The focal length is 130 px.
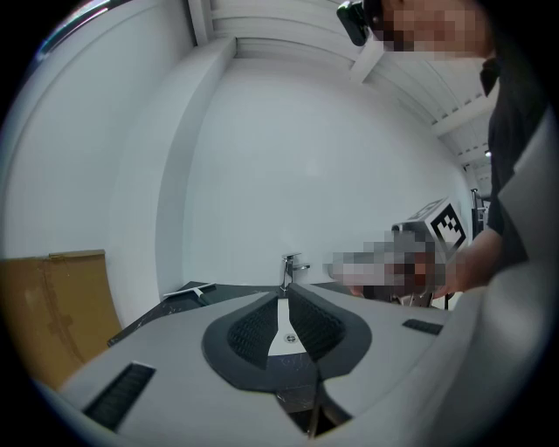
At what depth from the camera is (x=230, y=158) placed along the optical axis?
63.9 cm

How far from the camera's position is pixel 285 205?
66.1cm

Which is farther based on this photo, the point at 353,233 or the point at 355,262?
the point at 353,233

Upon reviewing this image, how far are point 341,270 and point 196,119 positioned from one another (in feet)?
3.079

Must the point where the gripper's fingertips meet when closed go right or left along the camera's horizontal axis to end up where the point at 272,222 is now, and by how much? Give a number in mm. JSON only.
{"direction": "left", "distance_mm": 51}

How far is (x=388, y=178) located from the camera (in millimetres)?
777

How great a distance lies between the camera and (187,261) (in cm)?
57.7

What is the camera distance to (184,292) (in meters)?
0.428

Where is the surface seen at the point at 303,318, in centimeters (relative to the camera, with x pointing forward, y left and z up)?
(8.3, -1.7, -7.0)

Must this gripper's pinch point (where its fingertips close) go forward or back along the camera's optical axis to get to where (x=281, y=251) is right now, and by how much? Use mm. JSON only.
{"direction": "forward", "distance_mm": 534}

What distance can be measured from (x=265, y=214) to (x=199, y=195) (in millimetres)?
353

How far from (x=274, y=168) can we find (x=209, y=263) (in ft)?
1.948

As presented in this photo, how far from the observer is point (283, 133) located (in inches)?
27.05

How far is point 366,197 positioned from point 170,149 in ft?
3.496

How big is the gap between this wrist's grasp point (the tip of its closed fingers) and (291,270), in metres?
0.513

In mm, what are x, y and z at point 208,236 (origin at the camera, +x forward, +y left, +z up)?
(602, 358, -65)

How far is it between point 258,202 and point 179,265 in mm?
515

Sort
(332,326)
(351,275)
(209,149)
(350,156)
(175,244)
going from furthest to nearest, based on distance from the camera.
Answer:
(350,156)
(209,149)
(175,244)
(351,275)
(332,326)

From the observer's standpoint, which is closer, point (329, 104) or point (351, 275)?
point (351, 275)

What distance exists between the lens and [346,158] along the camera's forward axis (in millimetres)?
732

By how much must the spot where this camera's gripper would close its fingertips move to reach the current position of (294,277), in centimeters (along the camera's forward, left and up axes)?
(52.8, -6.3, -22.2)

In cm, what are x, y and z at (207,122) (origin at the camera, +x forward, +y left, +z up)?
(63.1, 45.0, 61.8)

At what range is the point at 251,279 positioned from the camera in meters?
0.616

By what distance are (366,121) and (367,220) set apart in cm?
82.2

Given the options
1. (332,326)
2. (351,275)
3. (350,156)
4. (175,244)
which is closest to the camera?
(332,326)

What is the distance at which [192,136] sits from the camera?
565 millimetres

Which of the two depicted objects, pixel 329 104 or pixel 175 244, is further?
pixel 329 104
